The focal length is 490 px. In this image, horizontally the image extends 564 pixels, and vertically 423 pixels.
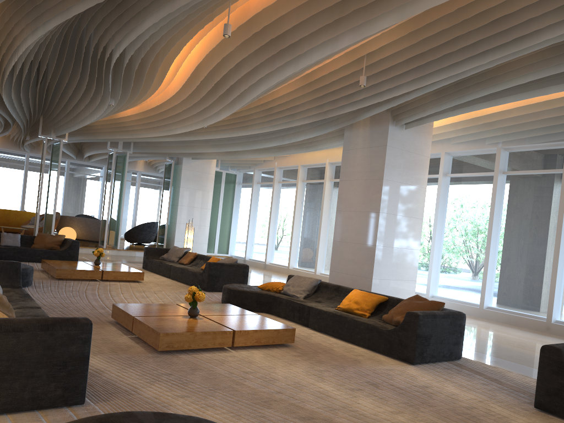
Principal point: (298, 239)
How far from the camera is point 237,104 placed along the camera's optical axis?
9.13 m

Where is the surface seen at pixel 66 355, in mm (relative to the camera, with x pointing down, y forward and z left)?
(743, 3135, 1489)

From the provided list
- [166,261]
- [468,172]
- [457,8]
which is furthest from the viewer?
[166,261]

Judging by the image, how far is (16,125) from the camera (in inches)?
652

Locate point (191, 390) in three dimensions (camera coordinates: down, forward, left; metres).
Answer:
(1.16, 3.76, 0.83)

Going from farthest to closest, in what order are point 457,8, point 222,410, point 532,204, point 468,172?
point 468,172, point 532,204, point 457,8, point 222,410

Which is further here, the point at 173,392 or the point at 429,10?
the point at 429,10

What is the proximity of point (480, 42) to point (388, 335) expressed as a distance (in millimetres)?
3515

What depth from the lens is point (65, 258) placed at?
11606mm

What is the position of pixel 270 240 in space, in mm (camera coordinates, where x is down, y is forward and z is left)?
(43, 16613, 960)

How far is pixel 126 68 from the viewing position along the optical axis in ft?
34.2

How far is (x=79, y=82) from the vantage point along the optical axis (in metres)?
10.9

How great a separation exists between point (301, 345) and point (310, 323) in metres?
1.05

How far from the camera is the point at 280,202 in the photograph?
16580 mm

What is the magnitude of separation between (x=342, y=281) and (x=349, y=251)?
61 cm

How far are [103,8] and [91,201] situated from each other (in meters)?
17.5

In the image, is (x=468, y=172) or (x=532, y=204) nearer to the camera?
(x=532, y=204)

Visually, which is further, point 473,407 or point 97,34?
point 97,34

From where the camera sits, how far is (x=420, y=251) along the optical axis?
11611 millimetres

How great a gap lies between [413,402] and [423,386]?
526 millimetres

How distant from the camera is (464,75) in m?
6.19

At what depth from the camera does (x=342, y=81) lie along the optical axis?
7.89m

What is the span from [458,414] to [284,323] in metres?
3.48
